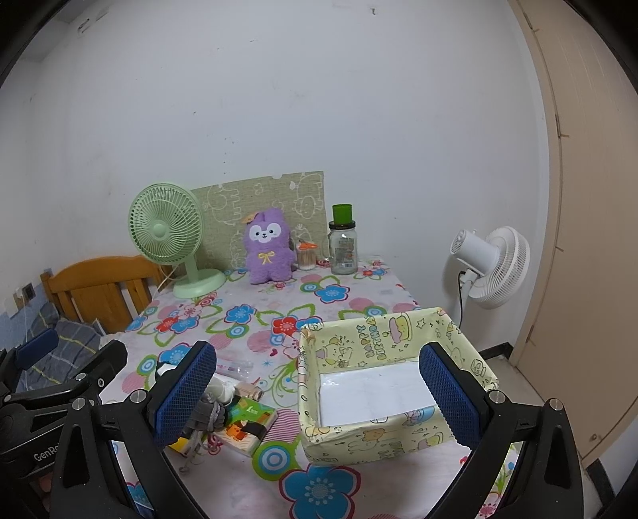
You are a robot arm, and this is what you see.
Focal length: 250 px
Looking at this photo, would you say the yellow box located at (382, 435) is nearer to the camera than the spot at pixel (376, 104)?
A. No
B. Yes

B

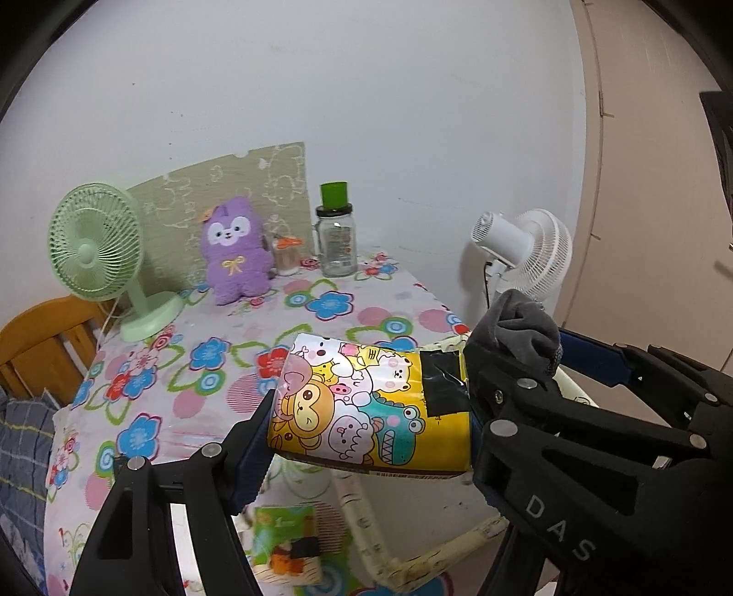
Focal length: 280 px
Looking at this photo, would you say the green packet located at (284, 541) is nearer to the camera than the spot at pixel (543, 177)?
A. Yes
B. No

A

